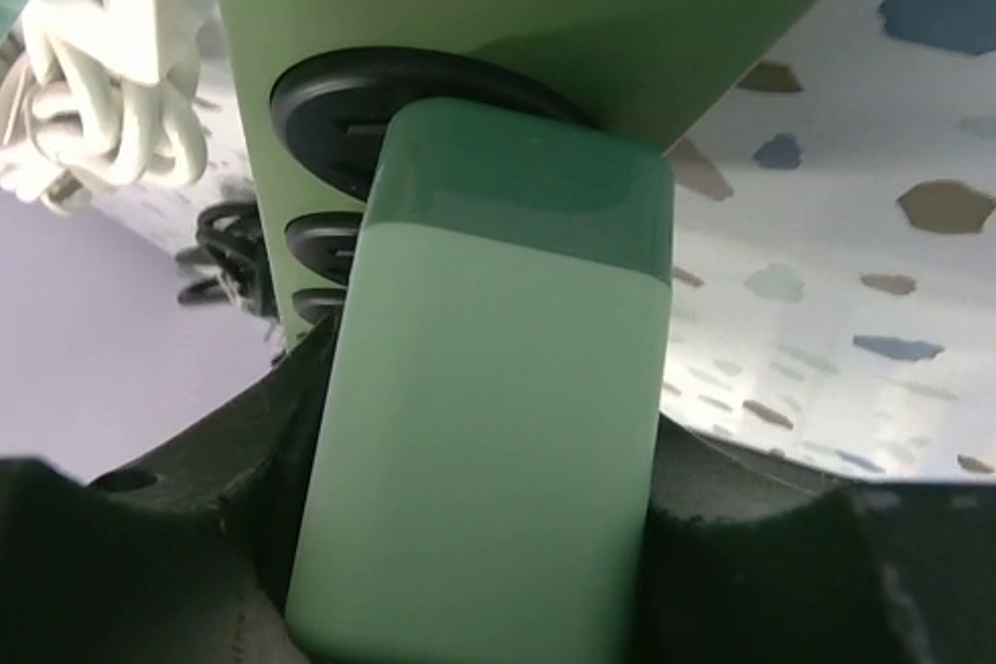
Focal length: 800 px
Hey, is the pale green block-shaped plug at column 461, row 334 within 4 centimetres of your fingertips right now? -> No.
